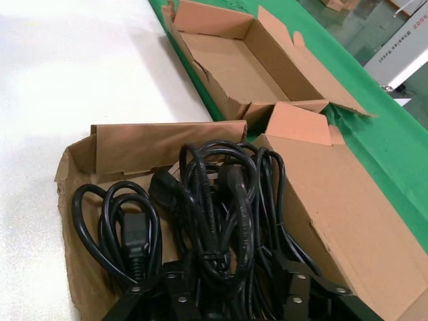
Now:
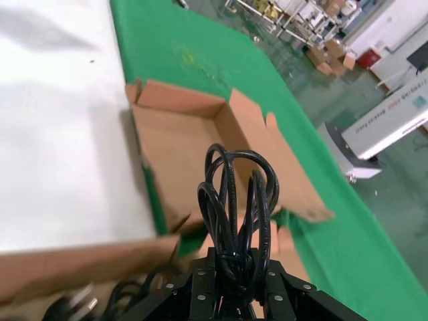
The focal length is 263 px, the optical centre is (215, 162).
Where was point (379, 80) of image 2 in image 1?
[397, 8]
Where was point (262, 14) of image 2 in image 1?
out of view
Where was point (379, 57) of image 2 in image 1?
out of view
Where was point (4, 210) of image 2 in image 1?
[88, 116]
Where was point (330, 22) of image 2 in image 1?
out of view
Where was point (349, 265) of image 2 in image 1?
[399, 159]
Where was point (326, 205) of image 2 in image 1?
[367, 111]
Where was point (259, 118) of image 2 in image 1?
[286, 37]
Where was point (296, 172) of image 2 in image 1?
[332, 83]
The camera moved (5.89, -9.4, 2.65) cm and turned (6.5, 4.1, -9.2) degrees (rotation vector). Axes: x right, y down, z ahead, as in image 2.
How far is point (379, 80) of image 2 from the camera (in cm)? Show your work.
In image 1: (397, 8)
Lens distortion: small
Without the rotation = (397, 8) rotated by (-6.5, -4.1, 9.2) degrees = (380, 78)
Shift in y = 78 - 80 = -2 px, too small to triangulate
Estimated depth ≈ 608.8 cm
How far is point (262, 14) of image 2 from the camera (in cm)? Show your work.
In image 1: out of view, so can't triangulate
Estimated depth ≈ 430.5 cm
